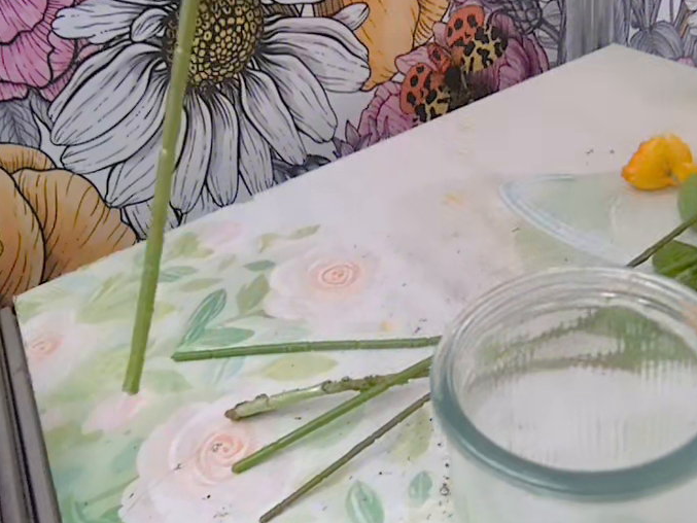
Query: Note to self: check how much farther the surface at (419,65) is from the camera than the surface at (24,167). Use a full sentence.
Result: The surface at (419,65) is farther from the camera than the surface at (24,167) by 0.138 metres.
Query: how far between the surface at (677,503) and the surface at (279,448)
Use a full sentence.
Result: A straight line from the surface at (677,503) to the surface at (279,448) would be 0.322 metres long.
Query: For this photo, is the surface at (376,20) or the surface at (539,365) closer to the camera? Use a full sentence.
Result: The surface at (376,20) and the surface at (539,365) differ in depth, and the closer of them is the surface at (539,365).
Query: the depth at the surface at (2,228)? Use a full sentence.
Result: From the viewpoint of this photo, the surface at (2,228) is 0.681 metres away.
